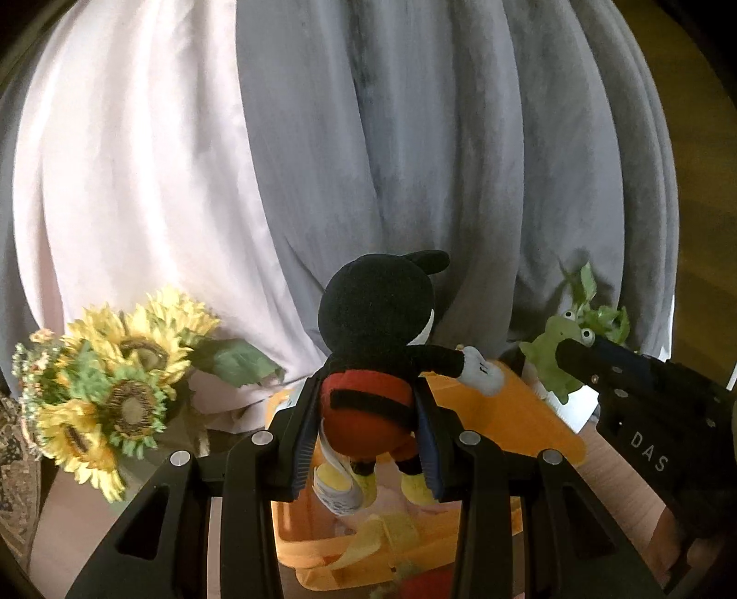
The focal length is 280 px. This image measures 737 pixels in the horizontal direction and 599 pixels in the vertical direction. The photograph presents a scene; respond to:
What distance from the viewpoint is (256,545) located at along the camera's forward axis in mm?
39

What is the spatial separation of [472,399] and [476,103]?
0.370m

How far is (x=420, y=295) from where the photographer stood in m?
0.130

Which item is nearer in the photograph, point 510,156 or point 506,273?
point 510,156

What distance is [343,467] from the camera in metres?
0.103

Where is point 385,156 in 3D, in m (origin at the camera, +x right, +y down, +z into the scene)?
(0.023, -0.173, 0.279)

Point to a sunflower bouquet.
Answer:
[115, 392]

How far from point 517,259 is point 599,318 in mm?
134

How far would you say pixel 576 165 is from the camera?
0.266 m

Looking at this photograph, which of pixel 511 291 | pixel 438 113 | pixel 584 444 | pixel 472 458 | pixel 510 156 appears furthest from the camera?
pixel 511 291

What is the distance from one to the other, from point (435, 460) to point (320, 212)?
278 millimetres

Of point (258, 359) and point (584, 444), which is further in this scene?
point (258, 359)

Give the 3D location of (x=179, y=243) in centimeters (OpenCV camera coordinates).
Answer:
(-21.7, -8.2, 27.4)

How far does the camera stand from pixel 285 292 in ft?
1.302

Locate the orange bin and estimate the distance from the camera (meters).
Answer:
(520, 415), 0.271 meters

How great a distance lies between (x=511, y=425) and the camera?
0.944ft

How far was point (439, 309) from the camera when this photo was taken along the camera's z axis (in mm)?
400

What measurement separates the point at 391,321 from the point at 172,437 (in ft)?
0.822

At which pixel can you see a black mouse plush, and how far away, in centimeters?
(373, 354), 10.9 centimeters

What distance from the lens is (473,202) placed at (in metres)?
0.310

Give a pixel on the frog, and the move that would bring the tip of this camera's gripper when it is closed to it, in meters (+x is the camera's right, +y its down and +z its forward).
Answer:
[552,354], offset (0.118, -0.009, 0.018)
